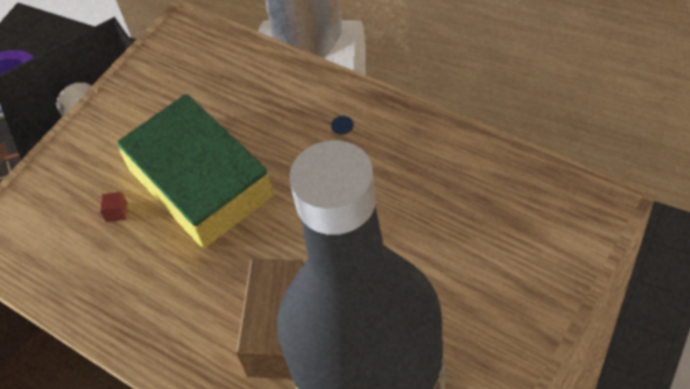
For the point at (657, 8) and the point at (321, 183), whose distance to the camera is larger?
Answer: the point at (657, 8)
What's the distance from my viewpoint to the sponge seen at (197, 169) (m)?
Answer: 0.674 meters
Which is the far one, the cube seen at (113, 206) or the block seen at (263, 318)?
Answer: the cube
